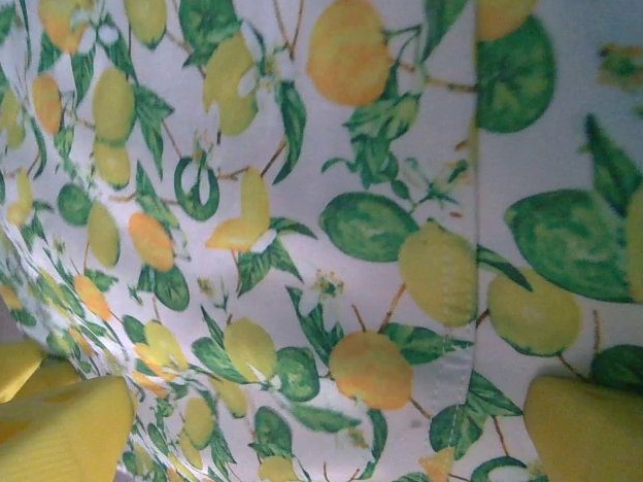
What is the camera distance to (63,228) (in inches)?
6.56

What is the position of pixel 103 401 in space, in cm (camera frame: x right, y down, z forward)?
(-4.5, 3.3, 8.2)

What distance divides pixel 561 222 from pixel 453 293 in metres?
0.026

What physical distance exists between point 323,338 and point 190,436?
0.358ft

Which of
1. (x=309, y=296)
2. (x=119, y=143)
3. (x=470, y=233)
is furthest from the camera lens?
(x=119, y=143)

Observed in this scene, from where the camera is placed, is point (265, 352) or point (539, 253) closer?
point (539, 253)

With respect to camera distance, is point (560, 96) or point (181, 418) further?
point (181, 418)

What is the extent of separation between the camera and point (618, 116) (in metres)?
0.063

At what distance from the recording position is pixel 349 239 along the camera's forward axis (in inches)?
3.82

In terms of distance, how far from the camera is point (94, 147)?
0.458 feet

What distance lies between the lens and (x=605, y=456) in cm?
6.8

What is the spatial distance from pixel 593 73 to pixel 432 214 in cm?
3.6

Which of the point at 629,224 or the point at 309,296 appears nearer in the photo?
the point at 629,224

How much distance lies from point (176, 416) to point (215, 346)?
0.216 feet

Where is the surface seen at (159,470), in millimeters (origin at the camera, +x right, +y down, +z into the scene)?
(-93, 131, 228)

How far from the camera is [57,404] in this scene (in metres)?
0.077

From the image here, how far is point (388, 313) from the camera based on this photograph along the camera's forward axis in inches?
3.91

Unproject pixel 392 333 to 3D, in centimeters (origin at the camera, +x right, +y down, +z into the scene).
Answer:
(1.8, 2.3, 10.1)

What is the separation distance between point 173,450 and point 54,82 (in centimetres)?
17.2

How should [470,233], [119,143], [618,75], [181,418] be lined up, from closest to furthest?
[618,75] → [470,233] → [119,143] → [181,418]

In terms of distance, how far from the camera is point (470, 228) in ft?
0.270

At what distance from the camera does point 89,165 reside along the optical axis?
145mm

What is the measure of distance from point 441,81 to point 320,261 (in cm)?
5.0
